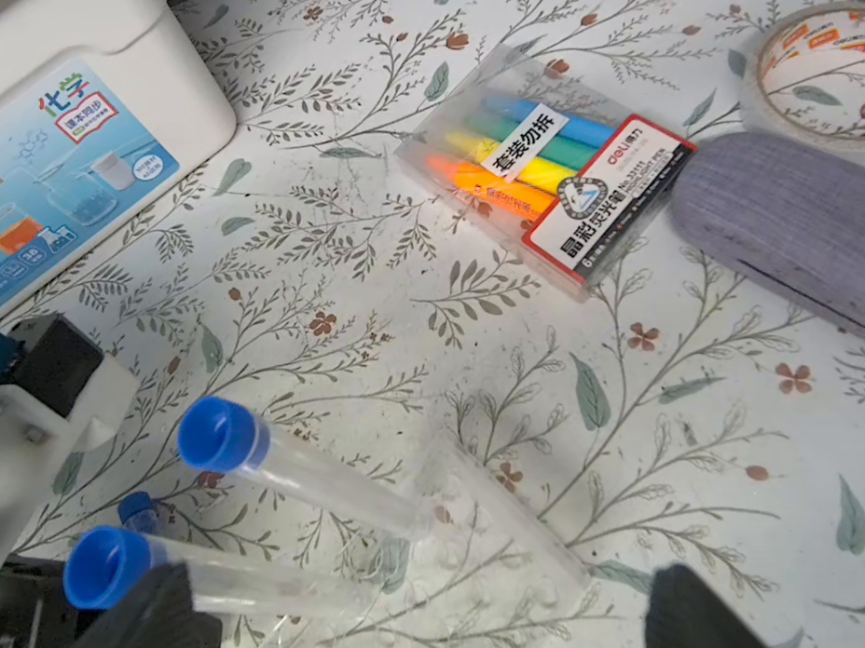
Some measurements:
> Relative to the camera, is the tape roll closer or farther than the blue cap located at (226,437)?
farther
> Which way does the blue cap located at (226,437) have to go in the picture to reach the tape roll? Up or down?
up
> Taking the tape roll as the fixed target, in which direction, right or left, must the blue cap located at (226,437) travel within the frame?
right
